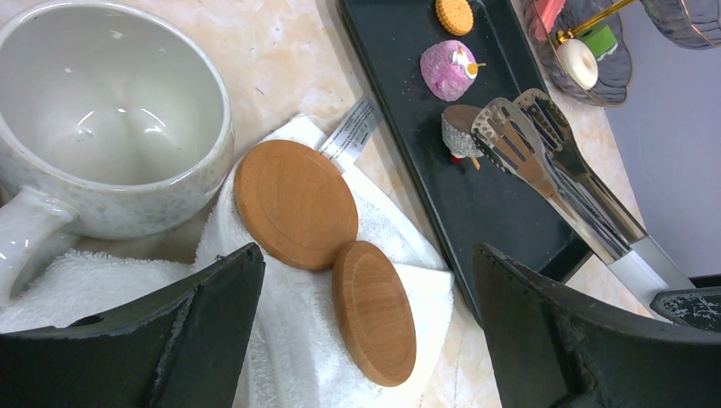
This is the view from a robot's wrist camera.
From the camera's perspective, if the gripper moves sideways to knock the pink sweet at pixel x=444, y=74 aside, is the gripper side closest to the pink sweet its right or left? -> right
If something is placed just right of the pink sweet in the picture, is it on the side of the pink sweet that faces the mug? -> no
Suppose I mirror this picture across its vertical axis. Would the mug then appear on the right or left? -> right
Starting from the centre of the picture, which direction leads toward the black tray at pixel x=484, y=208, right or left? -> right
